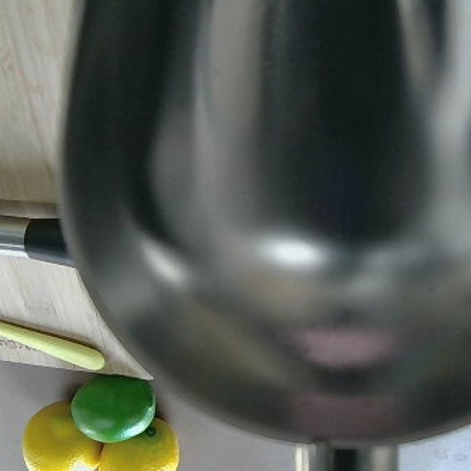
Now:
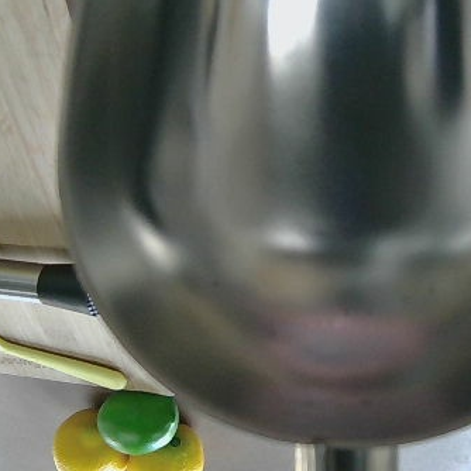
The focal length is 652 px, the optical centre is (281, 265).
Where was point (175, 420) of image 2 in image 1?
[152, 407]
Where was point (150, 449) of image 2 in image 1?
[125, 436]
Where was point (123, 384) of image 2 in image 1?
[101, 364]
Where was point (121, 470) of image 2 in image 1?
[93, 467]
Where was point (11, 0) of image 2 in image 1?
out of view
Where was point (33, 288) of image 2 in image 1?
[20, 239]
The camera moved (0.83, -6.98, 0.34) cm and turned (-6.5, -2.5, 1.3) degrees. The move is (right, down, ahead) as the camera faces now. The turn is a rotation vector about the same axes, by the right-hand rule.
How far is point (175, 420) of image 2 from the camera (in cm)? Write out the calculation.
Match in image 1: (152, 407)
Lens distortion: small
Without the rotation = (152, 407) rotated by (6.5, 2.5, -1.3) degrees = (186, 333)
Disparity in y = 333 - 420 = -87 px
Pixels from centre = 333 - 265 = 68 px
Depth = (focal length · move down - pixels from centre · move ahead) / disparity = (652 · (-6.98) - 68 · 0.34) / (-87) = (-4550.96 - 23.12) / (-87) = -4574.08 / (-87) = 52.6 cm
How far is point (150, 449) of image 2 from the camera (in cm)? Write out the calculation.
Match in image 1: (125, 436)
Lens distortion: small
Without the rotation = (125, 436) rotated by (6.5, 2.5, -1.3) degrees = (161, 361)
Disparity in y = 361 - 449 = -88 px
Pixels from centre = 361 - 265 = 96 px
Depth = (focal length · move down - pixels from centre · move ahead) / disparity = (652 · (-6.98) - 96 · 0.34) / (-88) = (-4550.96 - 32.64) / (-88) = -4583.6 / (-88) = 52.1 cm
